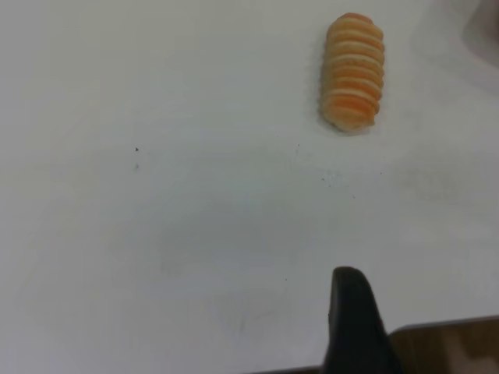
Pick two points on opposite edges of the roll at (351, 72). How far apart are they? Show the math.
Actual span ≈ 6.7 cm
Endpoints: (321, 69), (384, 77)
Span in the image = sqrt((384 - 321)^2 + (77 - 69)^2) = 64 px
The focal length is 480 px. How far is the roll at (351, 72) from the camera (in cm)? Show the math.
Depth = focal length * actual span / span in the image = 480 * 6.7 / 64 = 50.2 cm
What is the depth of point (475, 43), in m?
0.574
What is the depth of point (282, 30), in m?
0.575
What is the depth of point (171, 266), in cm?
44.5
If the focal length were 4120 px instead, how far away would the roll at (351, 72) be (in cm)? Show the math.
Depth = focal length * actual span / span in the image = 4120 * 6.7 / 64 = 431.3 cm
